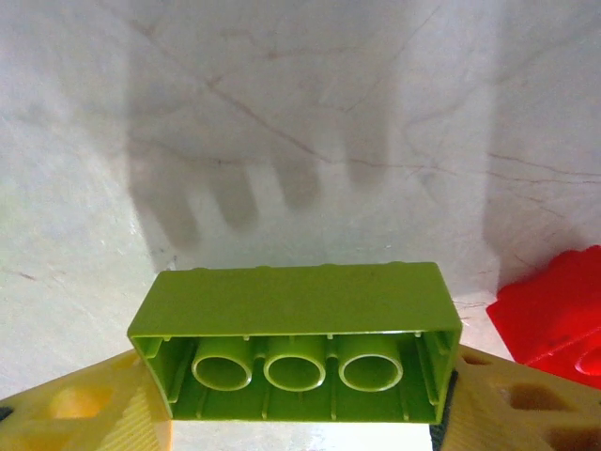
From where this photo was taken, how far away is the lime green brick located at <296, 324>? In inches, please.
2.8 inches
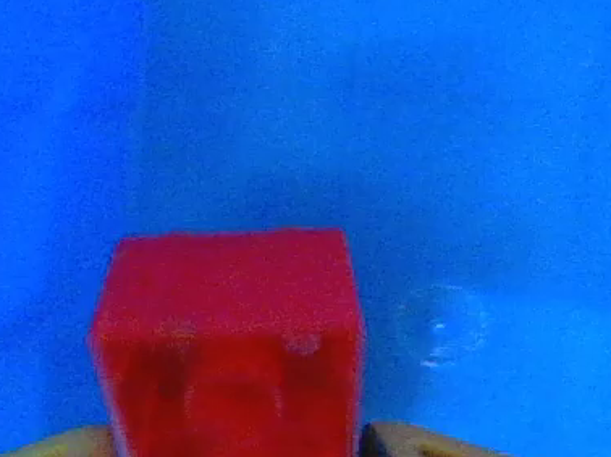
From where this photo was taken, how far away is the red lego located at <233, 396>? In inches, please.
2.9 inches
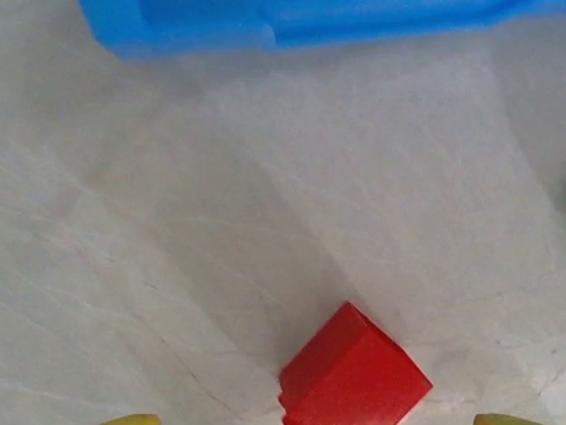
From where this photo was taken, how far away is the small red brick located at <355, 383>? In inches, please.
6.6 inches
